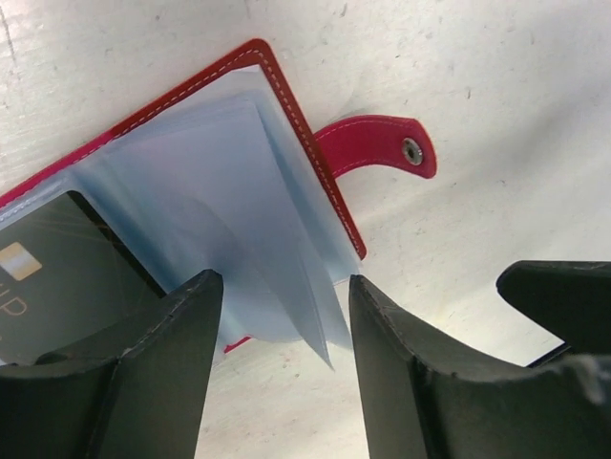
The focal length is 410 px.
### If I wanted my jaws lined up with the dark credit card, how far would I slide sideways? Measure in centimetres. Round it. Reply in plain English.
7 cm to the left, more or less.

